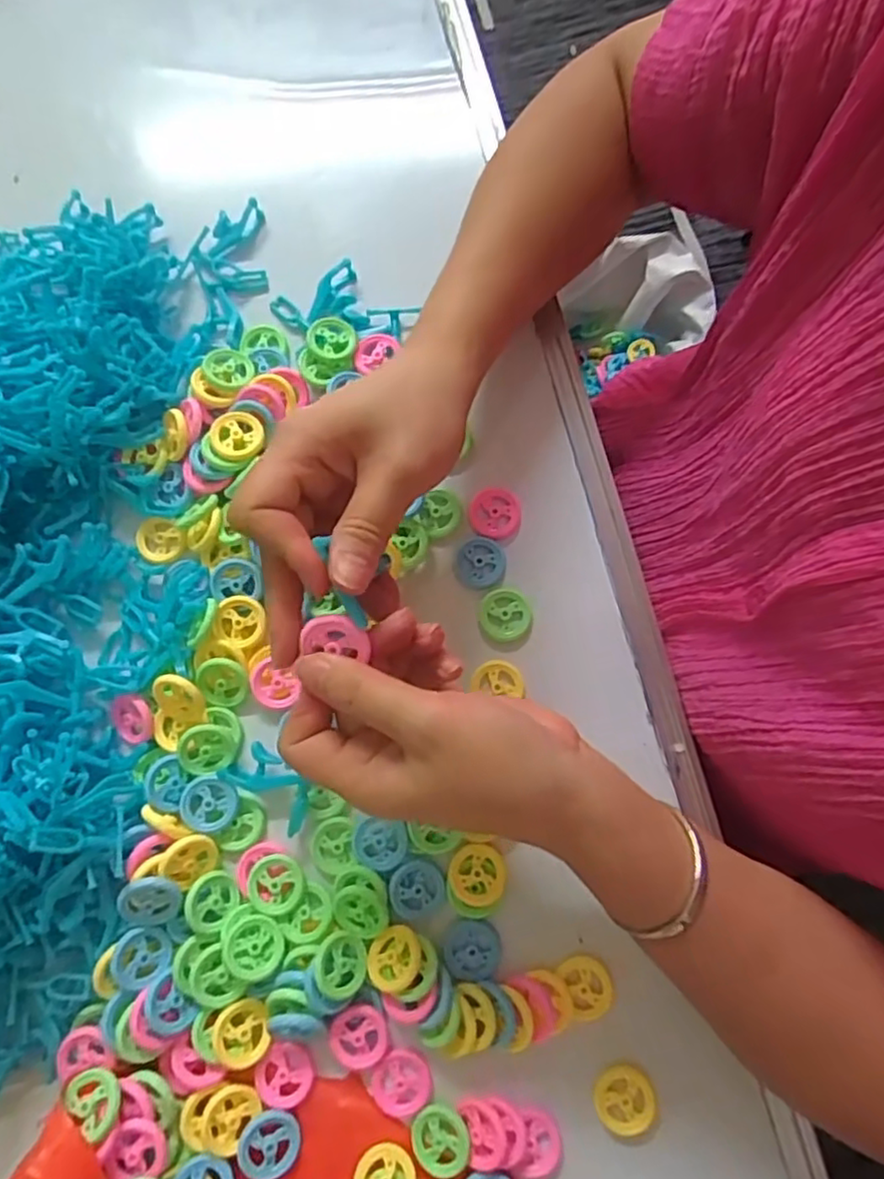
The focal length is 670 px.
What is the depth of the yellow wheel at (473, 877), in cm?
34.9
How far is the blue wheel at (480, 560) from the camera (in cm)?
38.1
